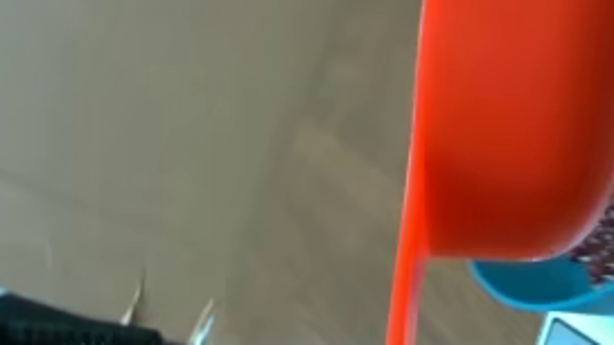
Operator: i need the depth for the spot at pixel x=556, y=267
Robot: 308 millimeters.
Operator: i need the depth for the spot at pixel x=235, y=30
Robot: 1011 millimeters.
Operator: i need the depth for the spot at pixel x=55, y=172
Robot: 1004 millimeters.
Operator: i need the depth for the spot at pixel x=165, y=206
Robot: 1045 millimeters.
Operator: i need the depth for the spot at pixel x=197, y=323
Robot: 1086 millimeters.
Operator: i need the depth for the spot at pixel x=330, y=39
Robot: 1041 millimeters.
